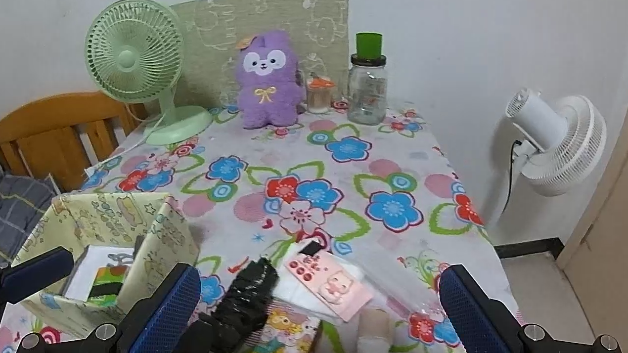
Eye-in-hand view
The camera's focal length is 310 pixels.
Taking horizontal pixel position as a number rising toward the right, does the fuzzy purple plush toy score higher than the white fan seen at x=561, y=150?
no
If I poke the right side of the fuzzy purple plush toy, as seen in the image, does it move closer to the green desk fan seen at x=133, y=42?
yes
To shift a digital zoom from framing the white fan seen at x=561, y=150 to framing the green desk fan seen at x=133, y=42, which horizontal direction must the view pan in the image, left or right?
left
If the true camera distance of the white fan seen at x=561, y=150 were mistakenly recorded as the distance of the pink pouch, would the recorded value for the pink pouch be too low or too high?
too high
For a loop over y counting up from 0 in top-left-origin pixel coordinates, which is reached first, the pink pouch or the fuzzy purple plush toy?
the fuzzy purple plush toy
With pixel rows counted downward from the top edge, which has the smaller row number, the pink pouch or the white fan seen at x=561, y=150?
the white fan
